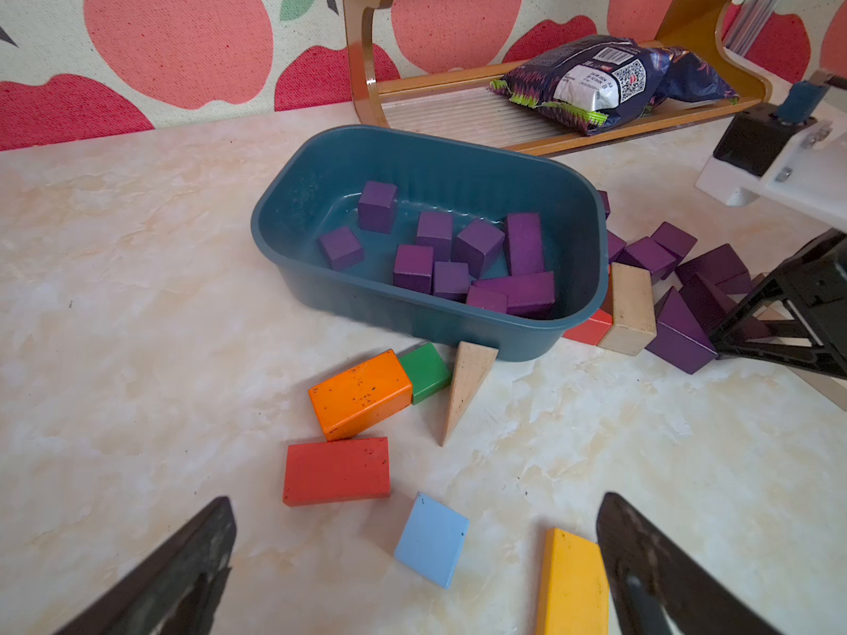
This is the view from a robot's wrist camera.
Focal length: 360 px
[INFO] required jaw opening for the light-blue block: 1.1 inches.
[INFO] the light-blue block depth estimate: 6.9 inches.
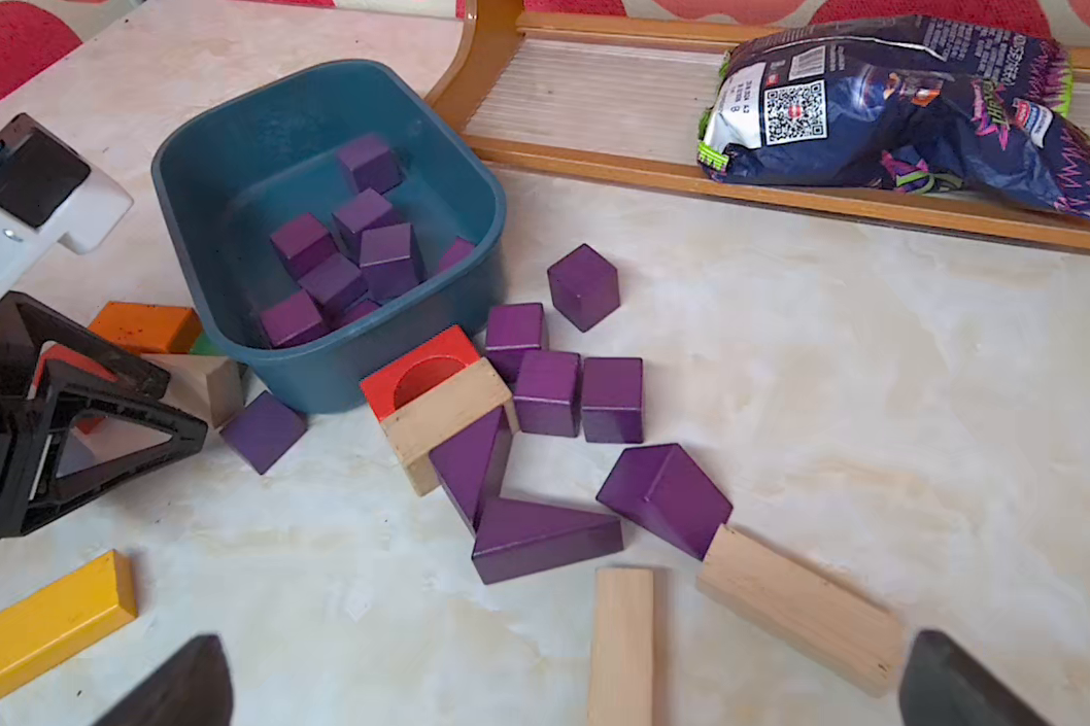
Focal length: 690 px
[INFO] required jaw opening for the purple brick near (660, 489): 1.4 inches.
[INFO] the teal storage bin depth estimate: 19.5 inches.
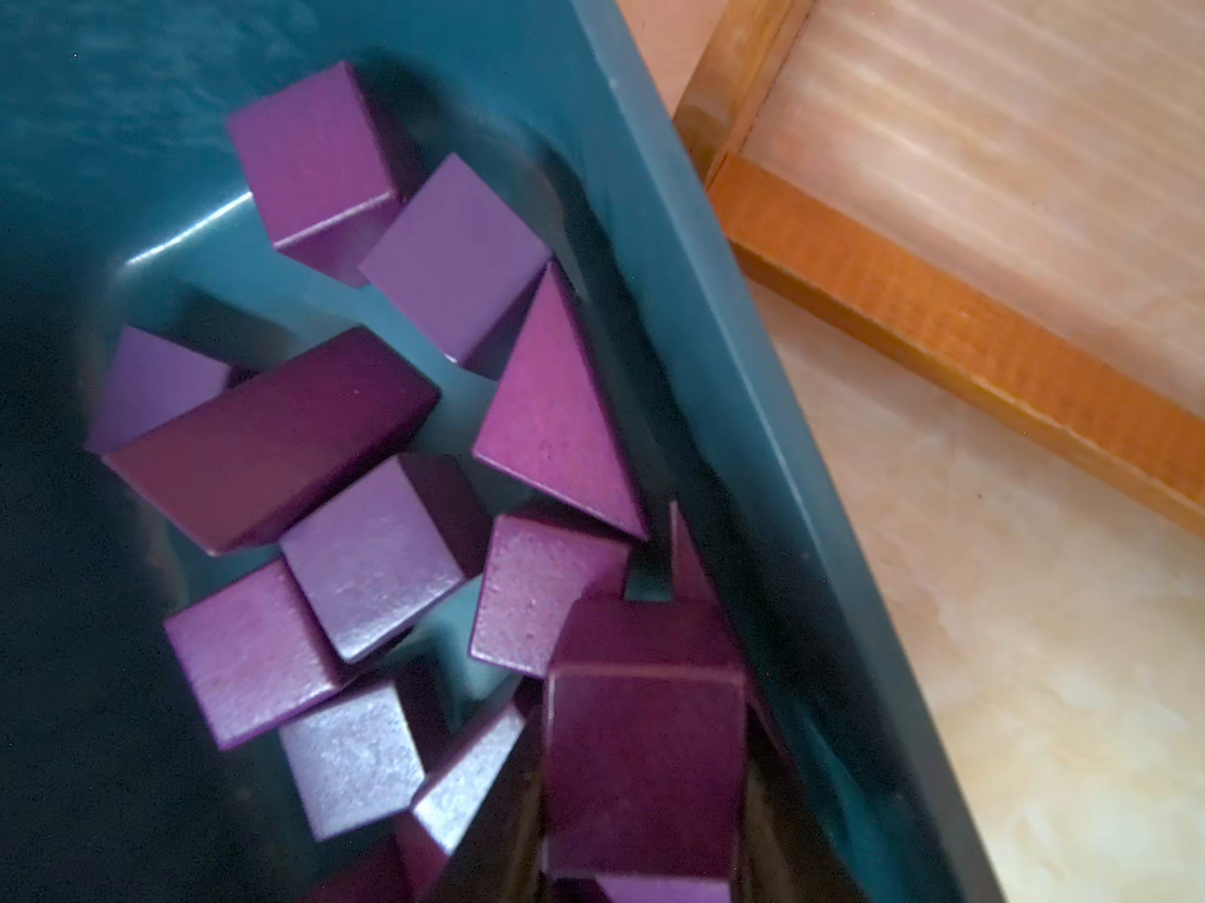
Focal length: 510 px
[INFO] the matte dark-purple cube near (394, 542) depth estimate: 4.3 inches.
